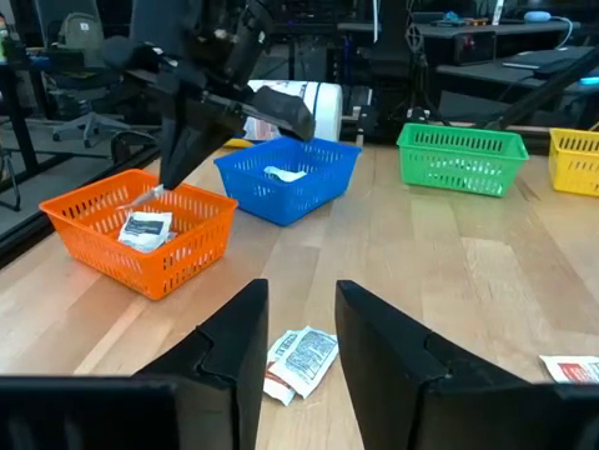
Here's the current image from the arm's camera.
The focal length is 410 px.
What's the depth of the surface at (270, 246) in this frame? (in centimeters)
41.3 cm
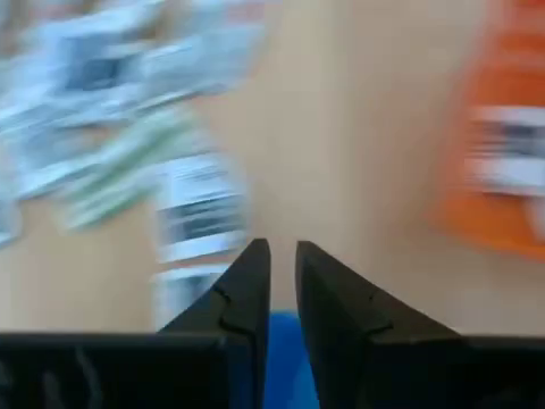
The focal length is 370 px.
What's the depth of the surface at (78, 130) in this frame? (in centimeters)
20.5 cm
